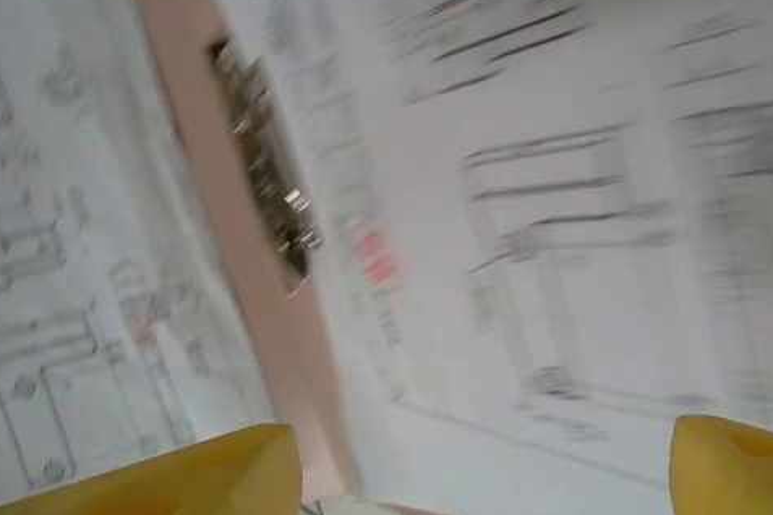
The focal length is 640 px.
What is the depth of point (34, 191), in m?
0.271
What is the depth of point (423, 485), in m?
0.235
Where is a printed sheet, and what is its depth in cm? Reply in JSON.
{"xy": [598, 180], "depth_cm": 13.2}
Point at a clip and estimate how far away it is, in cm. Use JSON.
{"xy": [266, 187], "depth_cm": 25.2}
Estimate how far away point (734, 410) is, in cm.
12.4
